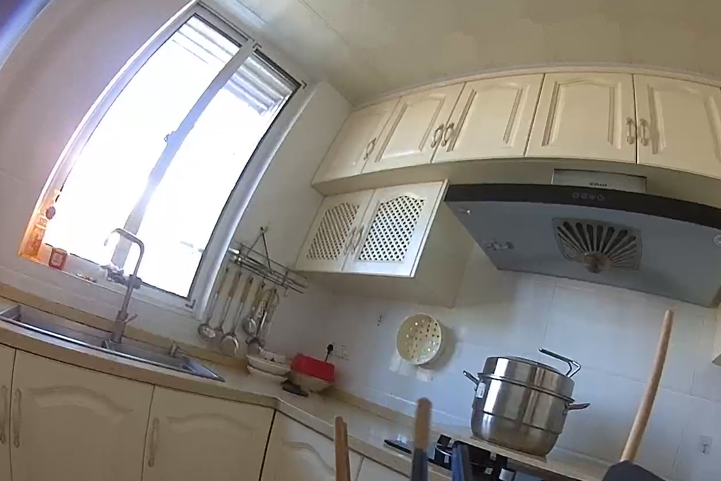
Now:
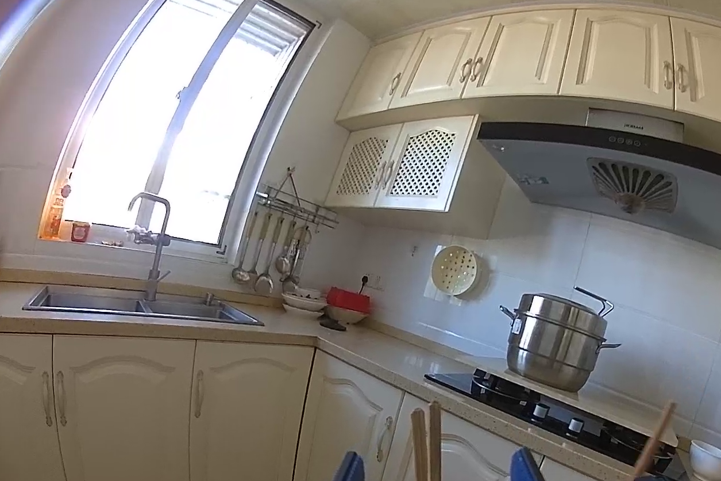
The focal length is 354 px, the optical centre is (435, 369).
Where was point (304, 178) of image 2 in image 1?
[276, 241]
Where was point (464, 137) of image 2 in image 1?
[432, 202]
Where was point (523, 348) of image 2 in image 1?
[488, 412]
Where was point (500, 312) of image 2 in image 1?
[463, 378]
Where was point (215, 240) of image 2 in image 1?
[185, 292]
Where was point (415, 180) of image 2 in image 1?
[383, 246]
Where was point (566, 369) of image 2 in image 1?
[533, 431]
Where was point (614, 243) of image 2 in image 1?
[580, 305]
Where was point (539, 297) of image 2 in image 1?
[504, 359]
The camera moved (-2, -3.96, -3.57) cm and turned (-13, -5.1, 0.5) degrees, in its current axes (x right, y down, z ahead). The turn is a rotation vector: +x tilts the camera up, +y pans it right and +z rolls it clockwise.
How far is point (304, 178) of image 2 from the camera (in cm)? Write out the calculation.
Same point in image 1: (276, 241)
Lens distortion: too large to triangulate
Depth by eye ≈ 141.6 cm
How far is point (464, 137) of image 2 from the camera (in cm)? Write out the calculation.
Same point in image 1: (432, 202)
Lens distortion: too large to triangulate
Depth by eye ≈ 112.7 cm
